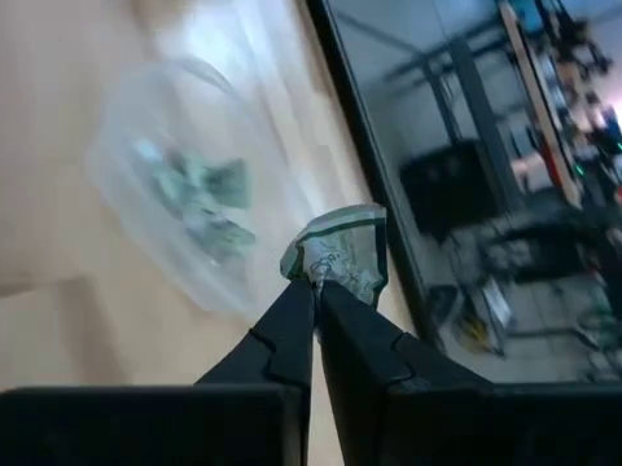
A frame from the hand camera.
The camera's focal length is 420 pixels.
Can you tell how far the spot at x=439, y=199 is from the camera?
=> 2588 millimetres
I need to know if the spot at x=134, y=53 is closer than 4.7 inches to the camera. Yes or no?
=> no
